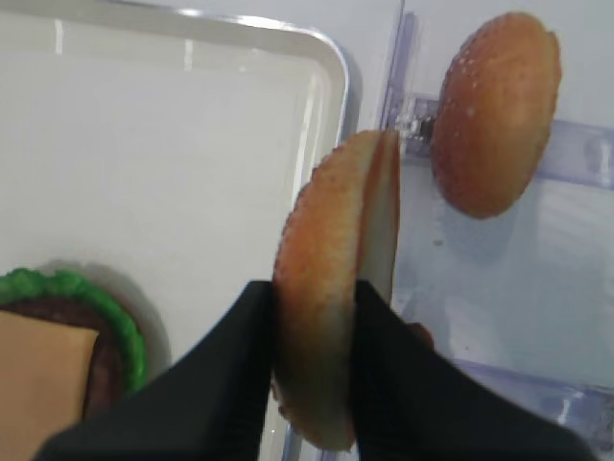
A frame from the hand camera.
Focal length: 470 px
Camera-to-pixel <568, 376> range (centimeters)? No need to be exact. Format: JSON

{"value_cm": 27}

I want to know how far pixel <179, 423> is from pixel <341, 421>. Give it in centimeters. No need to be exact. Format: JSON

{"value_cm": 6}

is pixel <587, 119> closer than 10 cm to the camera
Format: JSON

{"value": false}

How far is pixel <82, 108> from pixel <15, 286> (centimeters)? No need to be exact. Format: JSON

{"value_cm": 11}

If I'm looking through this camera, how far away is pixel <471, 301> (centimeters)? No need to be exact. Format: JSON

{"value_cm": 27}

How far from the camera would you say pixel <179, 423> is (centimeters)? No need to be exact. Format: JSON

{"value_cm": 6}

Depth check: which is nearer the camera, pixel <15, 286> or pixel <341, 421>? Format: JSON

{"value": "pixel <341, 421>"}

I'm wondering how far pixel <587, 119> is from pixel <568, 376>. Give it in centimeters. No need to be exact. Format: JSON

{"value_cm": 15}

